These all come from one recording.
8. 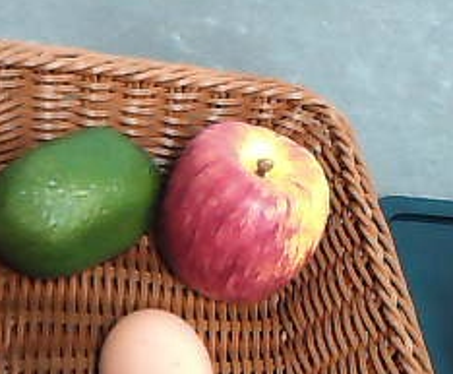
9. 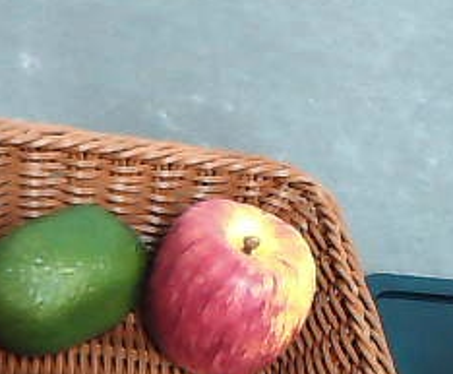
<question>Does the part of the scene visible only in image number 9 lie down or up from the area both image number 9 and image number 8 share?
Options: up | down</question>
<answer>up</answer>
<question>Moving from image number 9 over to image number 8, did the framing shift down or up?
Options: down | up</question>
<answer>down</answer>
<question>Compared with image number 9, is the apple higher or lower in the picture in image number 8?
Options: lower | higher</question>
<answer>higher</answer>
